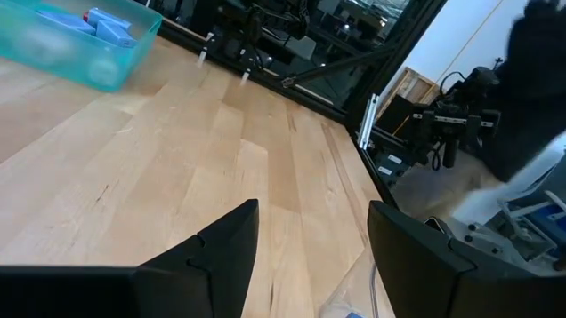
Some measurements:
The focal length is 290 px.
### Is the spot at <267, 69> further back in the scene than the spot at <327, 258>?
Yes.

### Camera-to-spot at <398, 298> range, in cm?
8.1 cm.

### I'm trying to figure out if the spot at <25, 122> or the spot at <56, 24> is closer to the camera. Which?
The spot at <25, 122>.

### The spot at <56, 24> from the spot at <398, 298>, distance, in cm?
41.3 cm.

### Tell me how far into the scene the spot at <288, 148> sits, measured from the camera. In cm, please.
50.5 cm.

### What's the depth of the spot at <431, 66> in this frame, in cm?
319.5 cm.

